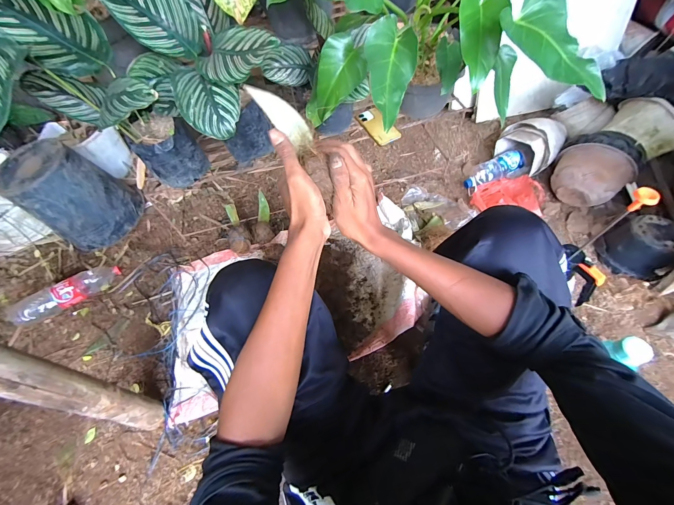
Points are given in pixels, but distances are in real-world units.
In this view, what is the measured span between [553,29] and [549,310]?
474 millimetres

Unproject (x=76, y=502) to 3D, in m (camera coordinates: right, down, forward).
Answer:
(-0.615, 0.592, 0.697)

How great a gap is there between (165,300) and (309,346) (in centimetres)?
83.6

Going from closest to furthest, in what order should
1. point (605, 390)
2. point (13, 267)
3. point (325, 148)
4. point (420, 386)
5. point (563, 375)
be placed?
point (605, 390)
point (563, 375)
point (325, 148)
point (420, 386)
point (13, 267)

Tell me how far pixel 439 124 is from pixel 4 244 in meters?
1.87

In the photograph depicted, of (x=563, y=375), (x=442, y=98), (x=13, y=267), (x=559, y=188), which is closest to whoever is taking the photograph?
(x=563, y=375)

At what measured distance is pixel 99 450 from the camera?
76.5 centimetres

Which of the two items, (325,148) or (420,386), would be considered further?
(420,386)

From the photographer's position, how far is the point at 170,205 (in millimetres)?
1249

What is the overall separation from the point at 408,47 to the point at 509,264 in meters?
0.44

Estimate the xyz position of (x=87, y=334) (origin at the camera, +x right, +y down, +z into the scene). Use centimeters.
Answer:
(-82.3, 27.0, 97.1)

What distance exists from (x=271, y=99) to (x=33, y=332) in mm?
1245

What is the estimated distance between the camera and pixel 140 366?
87.9 centimetres

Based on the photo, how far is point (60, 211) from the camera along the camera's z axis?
1.03 m

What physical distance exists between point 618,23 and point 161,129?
171.6 centimetres

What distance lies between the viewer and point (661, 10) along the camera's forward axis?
1.20m

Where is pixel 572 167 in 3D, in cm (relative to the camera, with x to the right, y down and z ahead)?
(75.7, -27.3, 94.9)

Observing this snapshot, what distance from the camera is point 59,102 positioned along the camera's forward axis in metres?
0.66

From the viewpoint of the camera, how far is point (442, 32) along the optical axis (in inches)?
28.38

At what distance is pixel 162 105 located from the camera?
704 mm

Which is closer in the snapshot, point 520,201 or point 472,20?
point 472,20

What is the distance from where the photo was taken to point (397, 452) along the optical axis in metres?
0.40

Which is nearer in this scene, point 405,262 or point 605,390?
point 605,390
